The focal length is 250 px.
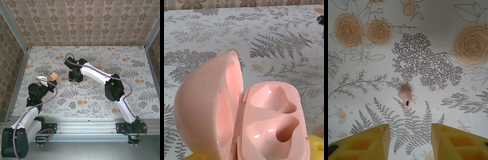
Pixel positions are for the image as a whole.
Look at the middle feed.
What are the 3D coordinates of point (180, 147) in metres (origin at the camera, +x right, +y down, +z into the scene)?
(-0.070, 0.075, 0.292)

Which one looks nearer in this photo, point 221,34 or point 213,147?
point 213,147

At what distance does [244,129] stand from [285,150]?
0.53 inches

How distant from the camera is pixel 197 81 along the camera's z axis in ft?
0.235

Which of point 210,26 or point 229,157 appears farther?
point 210,26

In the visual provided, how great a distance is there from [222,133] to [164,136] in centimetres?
25.4

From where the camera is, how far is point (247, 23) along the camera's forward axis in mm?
541

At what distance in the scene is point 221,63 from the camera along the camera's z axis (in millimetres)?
81

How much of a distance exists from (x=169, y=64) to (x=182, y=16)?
0.165m

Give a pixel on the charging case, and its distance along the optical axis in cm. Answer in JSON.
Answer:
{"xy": [273, 147], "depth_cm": 7.6}

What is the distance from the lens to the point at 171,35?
1.525ft

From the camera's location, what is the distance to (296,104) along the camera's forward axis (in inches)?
3.44

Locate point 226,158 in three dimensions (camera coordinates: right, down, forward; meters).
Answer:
(-0.004, 0.020, 0.067)

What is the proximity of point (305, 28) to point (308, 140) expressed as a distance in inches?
20.36

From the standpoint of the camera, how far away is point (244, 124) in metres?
0.077

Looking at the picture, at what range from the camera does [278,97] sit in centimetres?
9.6

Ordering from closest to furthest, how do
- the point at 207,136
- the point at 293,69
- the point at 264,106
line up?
the point at 207,136 → the point at 264,106 → the point at 293,69

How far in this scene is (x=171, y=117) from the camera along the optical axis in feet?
1.057
